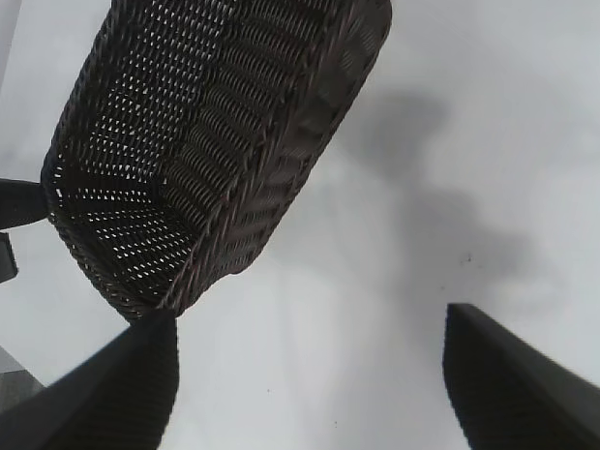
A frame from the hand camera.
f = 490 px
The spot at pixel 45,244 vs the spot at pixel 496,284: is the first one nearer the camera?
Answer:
No.
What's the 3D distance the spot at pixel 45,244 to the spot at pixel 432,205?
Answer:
Roughly 0.462 m.
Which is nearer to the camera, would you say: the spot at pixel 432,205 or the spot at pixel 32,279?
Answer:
The spot at pixel 432,205.
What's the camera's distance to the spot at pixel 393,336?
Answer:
Roughly 0.302 m.
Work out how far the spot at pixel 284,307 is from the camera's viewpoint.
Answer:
Roughly 0.349 m.
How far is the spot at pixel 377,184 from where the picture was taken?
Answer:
Roughly 0.322 m.
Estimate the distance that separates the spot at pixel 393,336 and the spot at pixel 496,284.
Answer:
Roughly 0.068 m.
